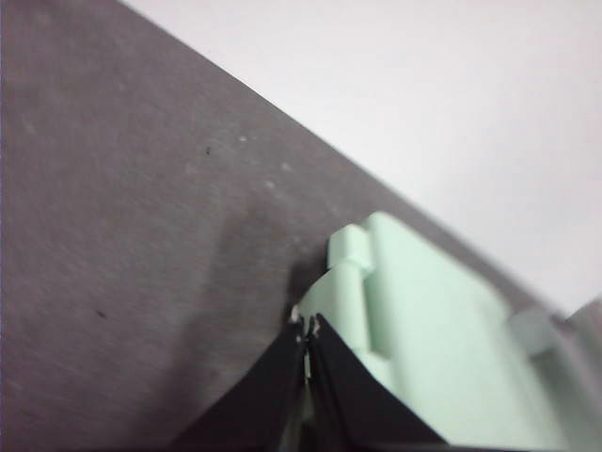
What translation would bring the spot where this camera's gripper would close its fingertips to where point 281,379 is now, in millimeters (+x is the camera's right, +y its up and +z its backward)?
(-5, -4, 47)

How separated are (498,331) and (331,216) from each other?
23.6cm

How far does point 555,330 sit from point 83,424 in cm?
29.9

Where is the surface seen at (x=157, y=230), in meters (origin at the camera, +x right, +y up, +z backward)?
(-0.108, -0.003, -0.306)

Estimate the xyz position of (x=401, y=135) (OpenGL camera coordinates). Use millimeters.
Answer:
(157, 154, -720)

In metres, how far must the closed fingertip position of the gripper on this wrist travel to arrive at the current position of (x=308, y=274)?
0.255

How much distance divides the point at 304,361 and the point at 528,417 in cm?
21.4

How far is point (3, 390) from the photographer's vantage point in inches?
7.06

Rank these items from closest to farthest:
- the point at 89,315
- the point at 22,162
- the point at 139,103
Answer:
the point at 89,315 → the point at 22,162 → the point at 139,103

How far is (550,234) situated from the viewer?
2.651 ft

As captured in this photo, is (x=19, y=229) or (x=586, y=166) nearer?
(x=19, y=229)

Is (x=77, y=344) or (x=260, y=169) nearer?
(x=77, y=344)

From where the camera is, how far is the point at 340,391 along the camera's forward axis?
81 mm

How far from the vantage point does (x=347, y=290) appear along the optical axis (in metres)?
0.266

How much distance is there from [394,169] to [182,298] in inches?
21.71

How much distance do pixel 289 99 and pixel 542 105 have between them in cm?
40.5

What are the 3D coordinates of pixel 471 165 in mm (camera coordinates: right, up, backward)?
(284, 106, -744)

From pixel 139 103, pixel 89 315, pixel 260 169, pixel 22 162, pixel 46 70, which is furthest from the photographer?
pixel 260 169

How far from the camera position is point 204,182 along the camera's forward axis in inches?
15.38

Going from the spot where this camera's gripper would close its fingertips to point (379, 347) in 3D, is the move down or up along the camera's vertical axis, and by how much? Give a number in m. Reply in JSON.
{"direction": "down", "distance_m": 0.040}

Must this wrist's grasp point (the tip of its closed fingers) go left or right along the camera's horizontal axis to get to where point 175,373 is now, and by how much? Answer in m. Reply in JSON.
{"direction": "left", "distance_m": 0.073}

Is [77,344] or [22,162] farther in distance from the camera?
[22,162]

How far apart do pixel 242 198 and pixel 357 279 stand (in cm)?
17.5

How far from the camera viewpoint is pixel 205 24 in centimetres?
63.9

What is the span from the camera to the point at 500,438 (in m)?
0.222

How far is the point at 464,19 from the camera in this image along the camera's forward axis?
626mm

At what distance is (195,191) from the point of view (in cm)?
36.9
